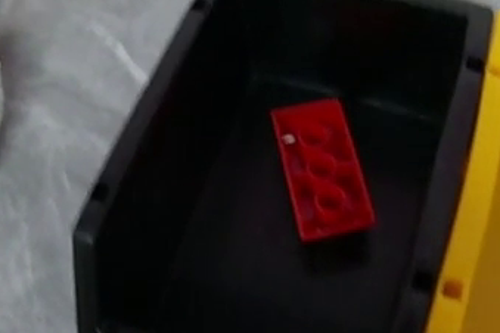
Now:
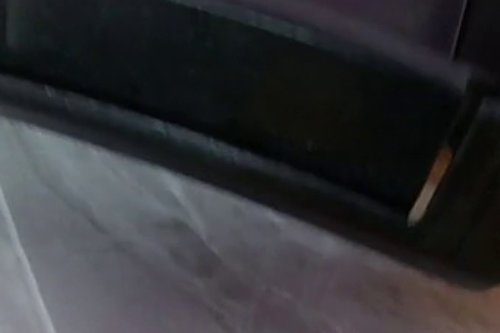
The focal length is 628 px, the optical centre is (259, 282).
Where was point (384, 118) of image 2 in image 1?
out of view
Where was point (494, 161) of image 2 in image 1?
out of view
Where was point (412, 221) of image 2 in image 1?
out of view
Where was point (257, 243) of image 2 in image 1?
out of view
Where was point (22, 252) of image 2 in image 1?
out of view
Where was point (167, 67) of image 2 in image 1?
out of view
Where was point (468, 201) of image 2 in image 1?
out of view
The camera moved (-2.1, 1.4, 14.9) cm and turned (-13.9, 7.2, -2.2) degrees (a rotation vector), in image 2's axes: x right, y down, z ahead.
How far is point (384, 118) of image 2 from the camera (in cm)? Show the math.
Match in image 1: out of view, so can't triangulate
Depth ~ 7.0 cm
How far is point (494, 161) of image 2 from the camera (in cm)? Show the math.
Match in image 1: out of view, so can't triangulate
Depth ~ 6.6 cm
